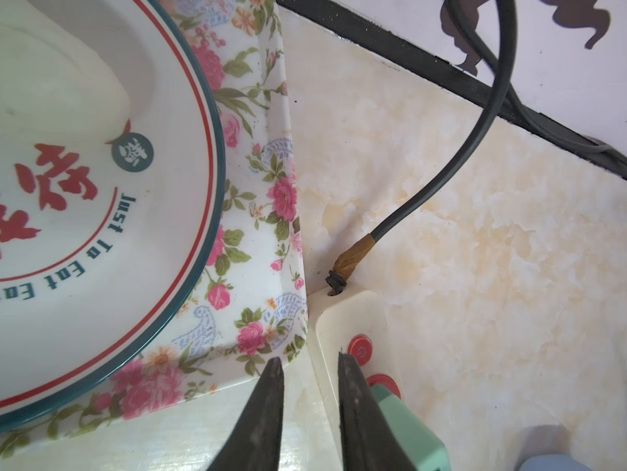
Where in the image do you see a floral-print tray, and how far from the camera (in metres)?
[266,203], 0.162 metres

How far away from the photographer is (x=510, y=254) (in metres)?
0.25

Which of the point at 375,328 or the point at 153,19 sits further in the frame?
the point at 375,328

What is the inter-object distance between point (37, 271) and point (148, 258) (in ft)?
0.15

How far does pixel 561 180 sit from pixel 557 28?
5.49 inches

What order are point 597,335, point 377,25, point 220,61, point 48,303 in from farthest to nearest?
1. point 597,335
2. point 377,25
3. point 220,61
4. point 48,303

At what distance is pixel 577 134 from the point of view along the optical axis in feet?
1.05

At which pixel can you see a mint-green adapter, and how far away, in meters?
[400,423], 0.126 meters

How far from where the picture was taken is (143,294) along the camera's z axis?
125 millimetres

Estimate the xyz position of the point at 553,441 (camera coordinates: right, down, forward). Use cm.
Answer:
(24.4, 19.5, 27.9)

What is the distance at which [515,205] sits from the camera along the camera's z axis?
255 mm

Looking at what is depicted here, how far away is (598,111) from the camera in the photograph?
294mm

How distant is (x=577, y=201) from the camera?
29.3cm

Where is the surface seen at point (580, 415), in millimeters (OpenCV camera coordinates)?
(288, 182, 296)

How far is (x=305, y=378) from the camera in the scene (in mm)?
178

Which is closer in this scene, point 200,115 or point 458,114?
point 200,115

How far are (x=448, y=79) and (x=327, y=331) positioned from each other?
0.739 ft

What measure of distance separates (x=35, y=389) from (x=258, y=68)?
0.18m

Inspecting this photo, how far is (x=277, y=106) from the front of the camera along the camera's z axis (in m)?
0.15
